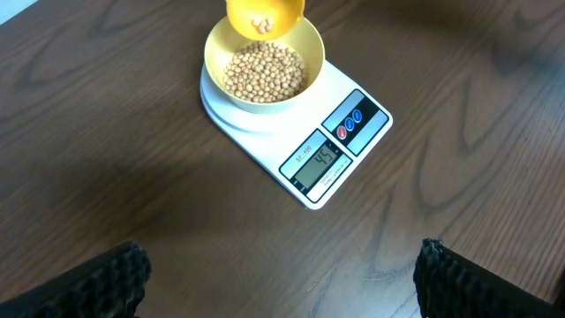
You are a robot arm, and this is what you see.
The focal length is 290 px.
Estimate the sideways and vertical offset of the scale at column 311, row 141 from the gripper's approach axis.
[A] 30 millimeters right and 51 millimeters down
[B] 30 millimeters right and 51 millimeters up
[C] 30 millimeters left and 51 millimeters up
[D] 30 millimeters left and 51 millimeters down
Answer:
[A]
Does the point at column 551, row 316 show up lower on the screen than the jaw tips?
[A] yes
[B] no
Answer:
[A]
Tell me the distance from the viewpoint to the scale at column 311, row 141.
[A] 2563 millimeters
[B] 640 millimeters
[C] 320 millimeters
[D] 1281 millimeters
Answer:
[C]
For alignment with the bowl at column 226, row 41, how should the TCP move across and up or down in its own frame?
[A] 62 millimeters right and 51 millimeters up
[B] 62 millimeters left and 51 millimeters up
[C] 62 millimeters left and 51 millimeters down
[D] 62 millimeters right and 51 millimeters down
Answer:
[B]
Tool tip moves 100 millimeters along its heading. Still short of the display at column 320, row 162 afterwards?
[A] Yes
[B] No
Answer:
[A]
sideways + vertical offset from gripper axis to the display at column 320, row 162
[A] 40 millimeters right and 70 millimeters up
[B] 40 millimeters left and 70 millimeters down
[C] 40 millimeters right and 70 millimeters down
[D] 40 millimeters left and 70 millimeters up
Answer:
[C]
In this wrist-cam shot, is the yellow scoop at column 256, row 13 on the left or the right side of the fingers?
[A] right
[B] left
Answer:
[B]
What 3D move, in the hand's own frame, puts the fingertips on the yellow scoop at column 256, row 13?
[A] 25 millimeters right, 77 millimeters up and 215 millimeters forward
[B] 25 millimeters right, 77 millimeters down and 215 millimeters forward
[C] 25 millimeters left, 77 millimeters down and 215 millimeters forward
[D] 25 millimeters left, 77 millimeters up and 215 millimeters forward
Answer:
[D]
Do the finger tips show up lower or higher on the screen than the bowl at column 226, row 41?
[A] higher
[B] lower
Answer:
[B]
